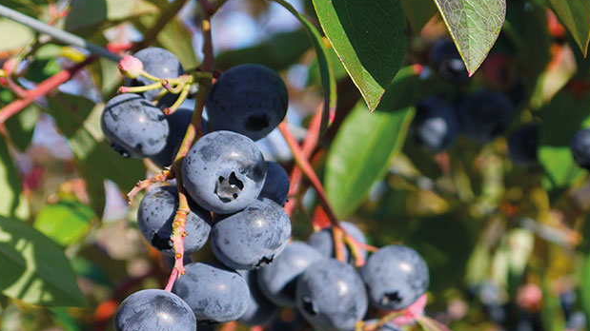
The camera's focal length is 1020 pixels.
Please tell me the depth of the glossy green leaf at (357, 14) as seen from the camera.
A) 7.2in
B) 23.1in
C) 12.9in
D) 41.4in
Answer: A) 7.2in
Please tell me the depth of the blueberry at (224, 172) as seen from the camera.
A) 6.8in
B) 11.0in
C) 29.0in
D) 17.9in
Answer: A) 6.8in
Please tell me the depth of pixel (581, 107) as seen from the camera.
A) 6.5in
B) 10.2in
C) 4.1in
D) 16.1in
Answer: B) 10.2in
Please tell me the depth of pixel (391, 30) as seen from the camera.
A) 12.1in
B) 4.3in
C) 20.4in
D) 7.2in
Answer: D) 7.2in
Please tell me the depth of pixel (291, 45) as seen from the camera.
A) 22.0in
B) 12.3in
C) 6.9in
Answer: B) 12.3in
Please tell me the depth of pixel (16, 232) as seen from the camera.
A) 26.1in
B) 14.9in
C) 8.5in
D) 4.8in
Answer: C) 8.5in
